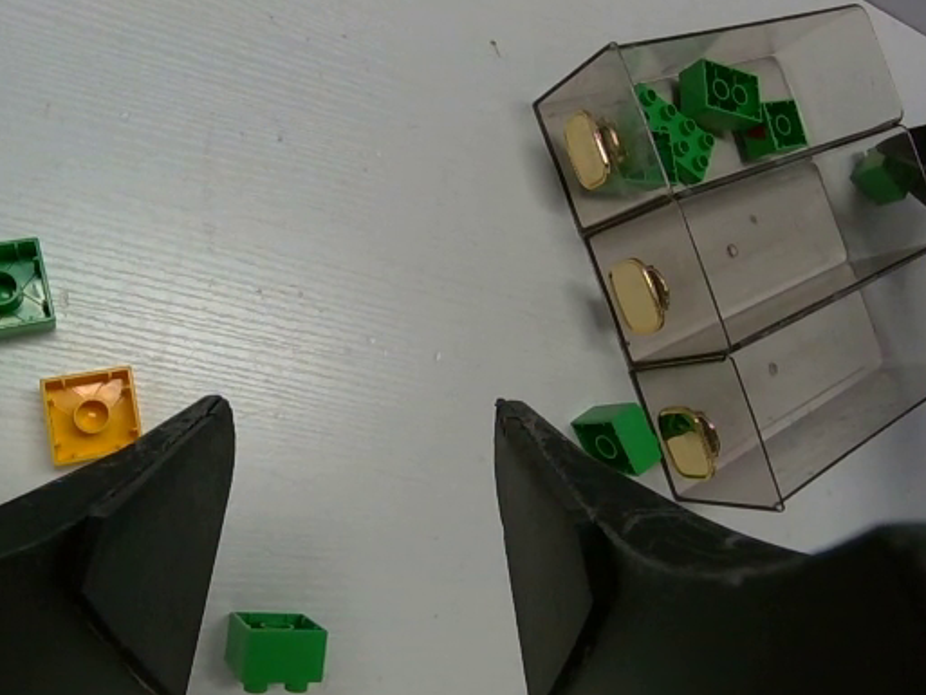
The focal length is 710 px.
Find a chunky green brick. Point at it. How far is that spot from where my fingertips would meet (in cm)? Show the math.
Where the fingertips would meet: at (361, 415), depth ≈ 14.9 cm
Chunky green brick: at (719, 94), depth ≈ 43.1 cm
Forward = object depth - fingertip depth = 43.1 - 14.9 = 28.2 cm
Right of the fingertips ≈ 20.9 cm
Down from the fingertips ≈ -16.4 cm
Distance = √(forward² + right² + down²) = √(28.2² + 20.9² + (-16.4)²) = 38.7 cm
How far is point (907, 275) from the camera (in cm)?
45.7
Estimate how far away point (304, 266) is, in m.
0.324
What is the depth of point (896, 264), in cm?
41.2
